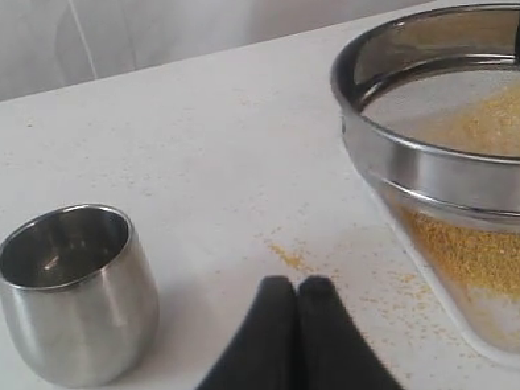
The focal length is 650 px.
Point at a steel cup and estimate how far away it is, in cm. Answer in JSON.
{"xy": [79, 291], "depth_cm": 30.7}
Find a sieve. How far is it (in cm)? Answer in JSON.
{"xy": [514, 173], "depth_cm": 33.0}
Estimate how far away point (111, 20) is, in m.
0.762
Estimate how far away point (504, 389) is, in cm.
31.9
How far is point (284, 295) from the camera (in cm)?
10.6
